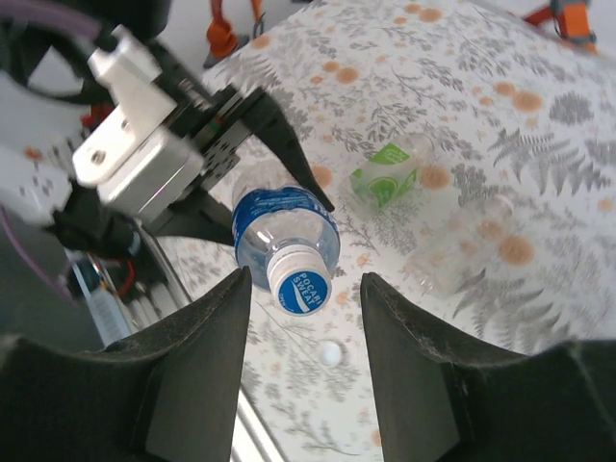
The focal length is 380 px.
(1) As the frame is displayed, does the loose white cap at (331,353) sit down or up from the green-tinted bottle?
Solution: down
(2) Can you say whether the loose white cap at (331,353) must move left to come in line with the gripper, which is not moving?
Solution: yep
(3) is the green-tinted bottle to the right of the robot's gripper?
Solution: yep
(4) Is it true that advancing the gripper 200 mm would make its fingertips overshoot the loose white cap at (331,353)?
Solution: yep
